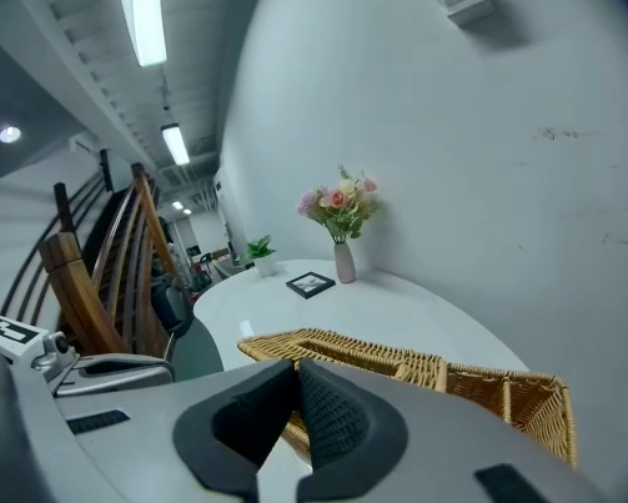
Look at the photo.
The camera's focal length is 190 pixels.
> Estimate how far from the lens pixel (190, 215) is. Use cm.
408.7 cm
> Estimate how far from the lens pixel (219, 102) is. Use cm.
188.2 cm
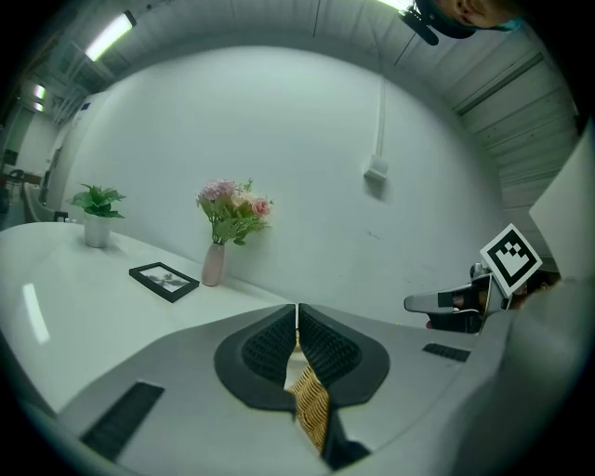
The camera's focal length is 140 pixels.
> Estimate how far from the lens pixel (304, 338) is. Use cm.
9.5 cm
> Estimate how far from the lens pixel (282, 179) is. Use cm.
51.2 cm
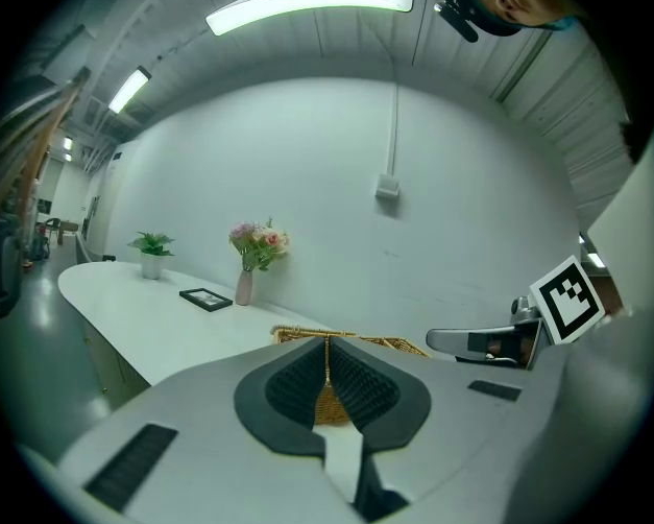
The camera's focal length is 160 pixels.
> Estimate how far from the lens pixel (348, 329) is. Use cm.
61.8 cm
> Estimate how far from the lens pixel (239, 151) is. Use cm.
73.8 cm
